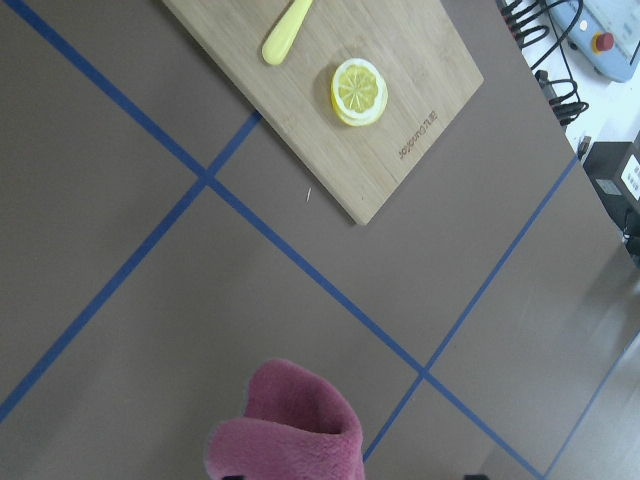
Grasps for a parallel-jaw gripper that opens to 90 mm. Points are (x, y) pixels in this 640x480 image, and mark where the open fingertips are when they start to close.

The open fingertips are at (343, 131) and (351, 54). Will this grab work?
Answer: Yes

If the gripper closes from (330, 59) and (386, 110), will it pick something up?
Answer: Yes

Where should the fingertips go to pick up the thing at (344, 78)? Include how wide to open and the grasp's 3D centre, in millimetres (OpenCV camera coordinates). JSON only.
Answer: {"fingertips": [[347, 49], [358, 136]], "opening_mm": 88, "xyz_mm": [34, -155, 484]}

